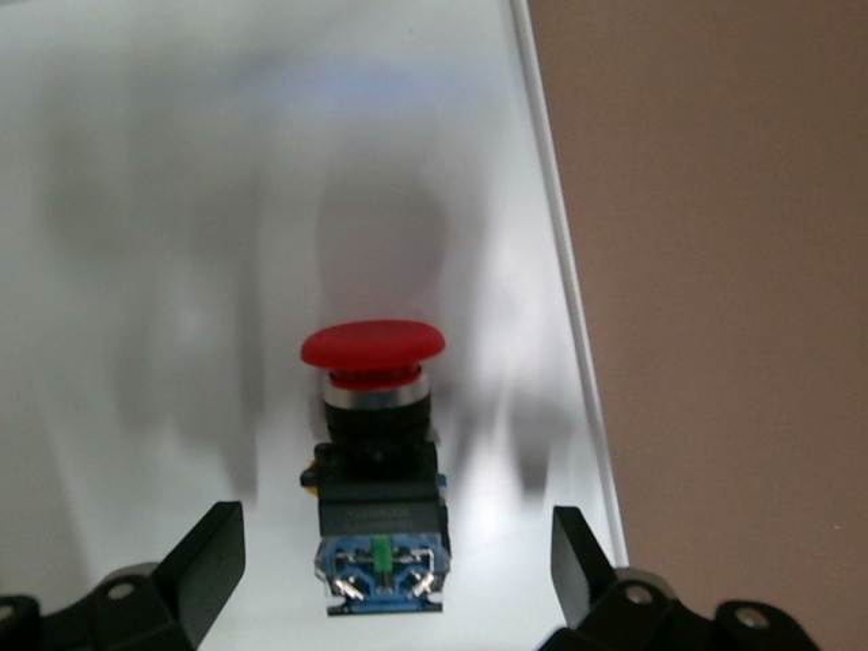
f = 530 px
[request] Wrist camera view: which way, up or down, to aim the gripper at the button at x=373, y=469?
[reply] Up
